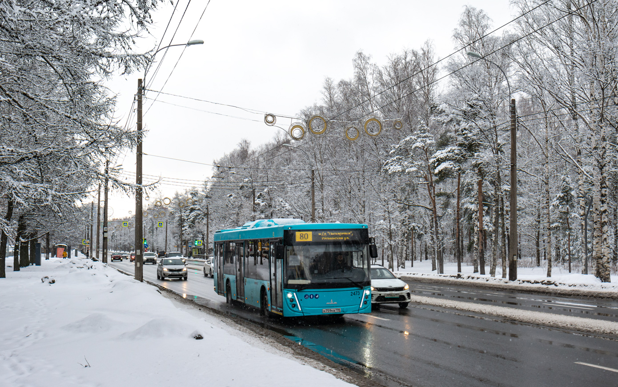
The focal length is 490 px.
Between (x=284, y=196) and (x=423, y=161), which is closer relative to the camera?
(x=423, y=161)

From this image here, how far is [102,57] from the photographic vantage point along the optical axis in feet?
31.2

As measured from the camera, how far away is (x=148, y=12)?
333 inches

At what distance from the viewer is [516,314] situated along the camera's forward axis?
14.1 metres

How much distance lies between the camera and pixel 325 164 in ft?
142

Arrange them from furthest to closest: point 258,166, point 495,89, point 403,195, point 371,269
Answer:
point 258,166, point 403,195, point 495,89, point 371,269

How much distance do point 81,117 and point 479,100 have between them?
24.1m

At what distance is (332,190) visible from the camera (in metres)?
43.8

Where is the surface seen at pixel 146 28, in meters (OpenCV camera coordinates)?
(-2.86, -2.91, 8.69)

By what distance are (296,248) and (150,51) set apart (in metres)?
6.08

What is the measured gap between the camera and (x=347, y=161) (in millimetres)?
41055

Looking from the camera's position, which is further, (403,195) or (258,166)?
(258,166)

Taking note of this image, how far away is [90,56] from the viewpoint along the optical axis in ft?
30.3

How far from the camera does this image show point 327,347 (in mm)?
10115

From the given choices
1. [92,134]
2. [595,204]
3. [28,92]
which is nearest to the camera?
[28,92]

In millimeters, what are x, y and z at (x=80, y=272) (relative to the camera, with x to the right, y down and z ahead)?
(-13730, 4724, 29634)

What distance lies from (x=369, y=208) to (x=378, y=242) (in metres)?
3.26

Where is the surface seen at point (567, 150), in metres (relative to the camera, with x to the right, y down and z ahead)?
(18.52, -3.09, 35.35)

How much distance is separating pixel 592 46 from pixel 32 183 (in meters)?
23.2

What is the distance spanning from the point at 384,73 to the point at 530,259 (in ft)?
123

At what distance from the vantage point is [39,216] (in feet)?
103

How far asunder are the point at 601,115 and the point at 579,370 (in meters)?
19.4

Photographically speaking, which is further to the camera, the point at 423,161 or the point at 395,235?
the point at 395,235
